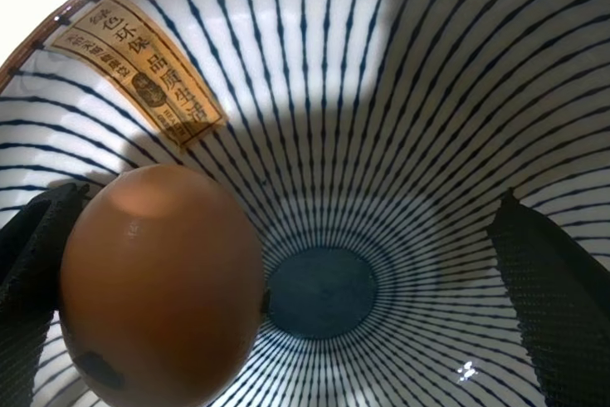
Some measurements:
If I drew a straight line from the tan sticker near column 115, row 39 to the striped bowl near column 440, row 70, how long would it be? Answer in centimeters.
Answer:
7.2 centimeters.
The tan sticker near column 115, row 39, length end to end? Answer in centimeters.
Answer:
3.6 centimeters.
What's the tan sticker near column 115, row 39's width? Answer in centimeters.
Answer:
1.6 centimeters.
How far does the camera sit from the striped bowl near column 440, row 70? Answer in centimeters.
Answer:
11.9 centimeters.
